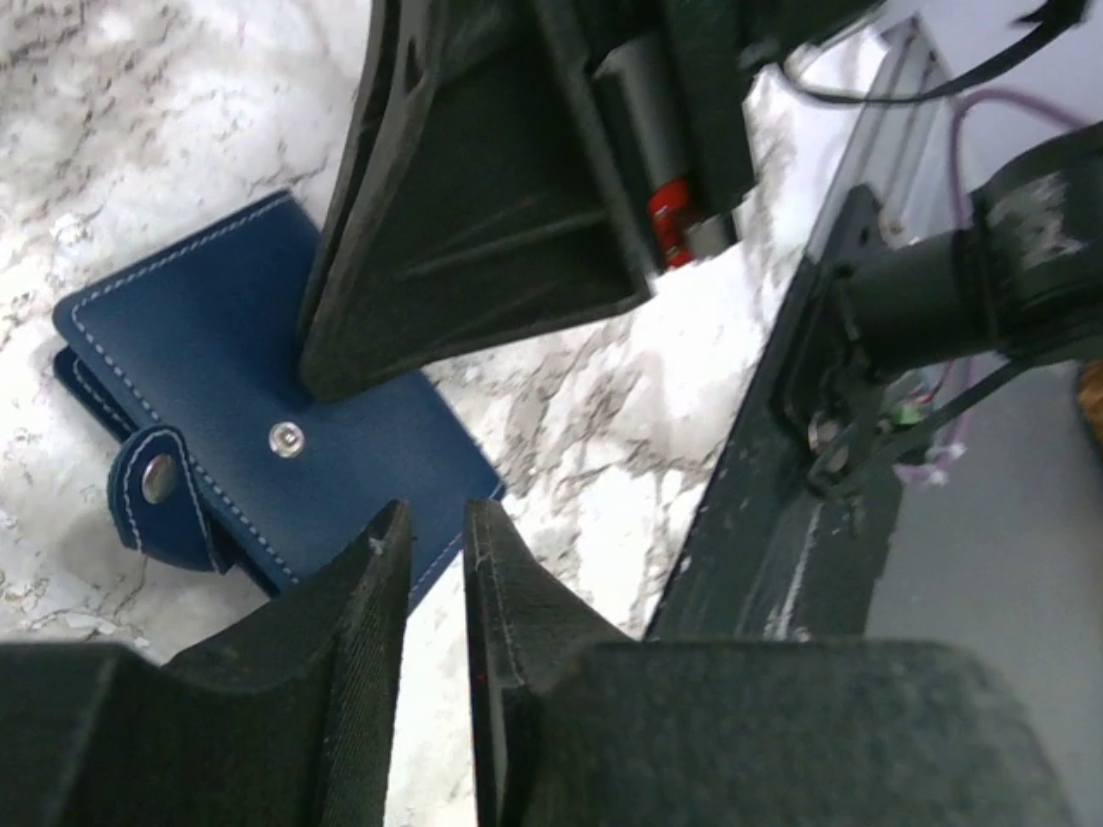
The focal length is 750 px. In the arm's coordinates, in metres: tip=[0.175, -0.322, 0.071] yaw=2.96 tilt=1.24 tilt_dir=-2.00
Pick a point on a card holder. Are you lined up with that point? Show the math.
Card holder: at (255, 472)
Going straight down, the gripper lands at: (308, 545)
Gap right in the picture: about -0.023 m
Gap up in the picture: about 0.013 m
Picture right, in the arm's axes = (cos(yaw), sin(yaw)) = (cos(2.96), sin(2.96)) = (-0.984, 0.181)
Picture up, in the arm's axes = (-sin(yaw), cos(yaw)) = (-0.181, -0.984)
Move = gap right * picture right + gap up * picture up = -0.023 * (-0.984, 0.181) + 0.013 * (-0.181, -0.984) = (0.020, -0.017) m
Target = tip + move = (0.175, -0.322) + (0.020, -0.017) = (0.195, -0.339) m
Distance to move = sqrt(0.020^2 + (-0.017)^2) = 0.026 m
Lined up (within 0.02 m)? 0.026 >= 0.02, so no
